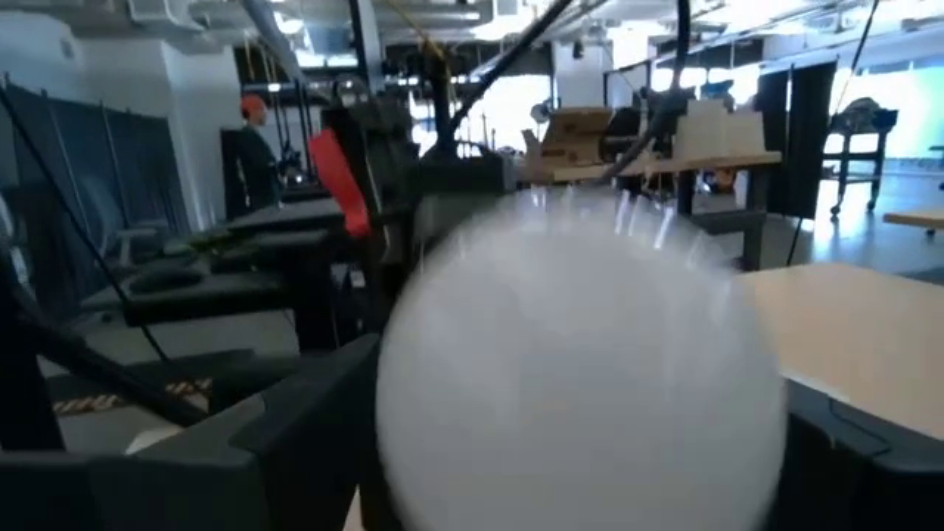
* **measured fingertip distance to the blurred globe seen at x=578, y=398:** 42 mm
